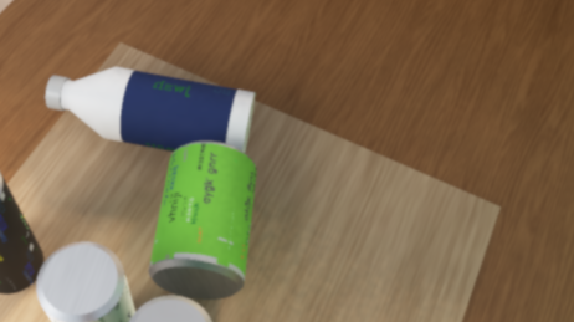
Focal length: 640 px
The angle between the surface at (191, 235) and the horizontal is 9°.
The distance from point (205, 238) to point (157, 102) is 5 inches.
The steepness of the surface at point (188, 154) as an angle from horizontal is 32°.
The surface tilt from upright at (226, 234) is 58°.
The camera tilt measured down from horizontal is 57°.
